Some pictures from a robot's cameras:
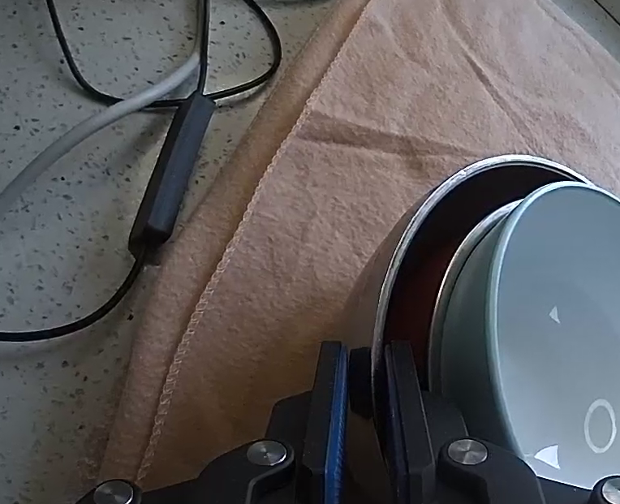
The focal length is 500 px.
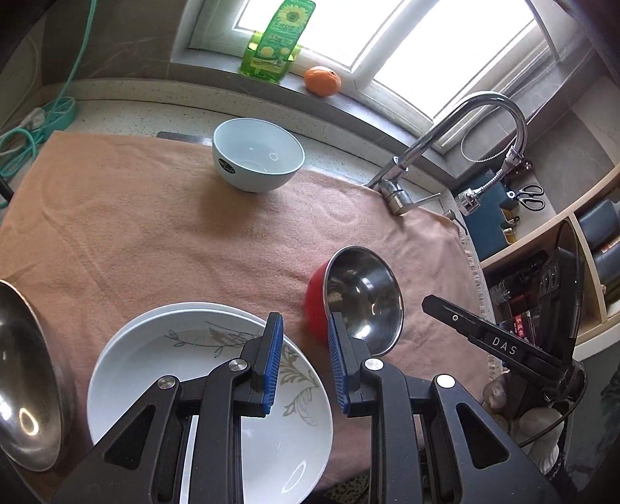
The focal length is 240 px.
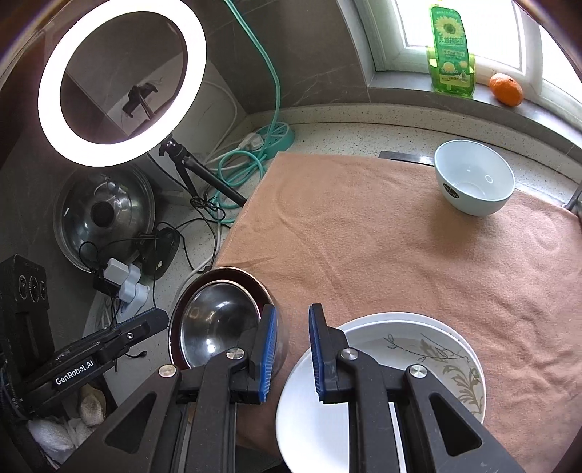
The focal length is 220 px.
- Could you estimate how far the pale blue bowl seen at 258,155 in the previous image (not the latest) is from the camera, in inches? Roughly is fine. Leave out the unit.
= 11
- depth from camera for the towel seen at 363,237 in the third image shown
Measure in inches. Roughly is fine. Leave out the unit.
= 10
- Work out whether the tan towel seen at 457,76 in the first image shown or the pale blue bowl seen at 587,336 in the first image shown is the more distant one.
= tan towel
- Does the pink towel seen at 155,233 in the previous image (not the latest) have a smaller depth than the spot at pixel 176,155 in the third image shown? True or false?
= True
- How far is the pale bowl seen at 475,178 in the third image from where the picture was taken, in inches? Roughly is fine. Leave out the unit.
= 8
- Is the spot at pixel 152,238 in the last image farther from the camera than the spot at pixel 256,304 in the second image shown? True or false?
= True
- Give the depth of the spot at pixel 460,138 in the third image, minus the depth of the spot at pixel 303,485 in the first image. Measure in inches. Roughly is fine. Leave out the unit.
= 9
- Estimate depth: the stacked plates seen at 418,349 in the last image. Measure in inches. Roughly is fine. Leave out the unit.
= 6
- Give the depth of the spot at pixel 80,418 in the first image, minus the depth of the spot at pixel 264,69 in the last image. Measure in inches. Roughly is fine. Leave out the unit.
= -8
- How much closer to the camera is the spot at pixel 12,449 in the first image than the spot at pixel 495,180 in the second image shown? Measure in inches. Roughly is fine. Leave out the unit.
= 7
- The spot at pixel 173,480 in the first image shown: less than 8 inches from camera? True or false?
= True
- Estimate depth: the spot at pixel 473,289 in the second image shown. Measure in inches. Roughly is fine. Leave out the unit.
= 18
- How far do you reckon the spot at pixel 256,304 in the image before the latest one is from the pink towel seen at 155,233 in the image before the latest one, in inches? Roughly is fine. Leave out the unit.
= 5
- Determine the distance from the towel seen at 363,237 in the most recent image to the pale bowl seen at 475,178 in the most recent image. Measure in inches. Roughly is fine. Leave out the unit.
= 7
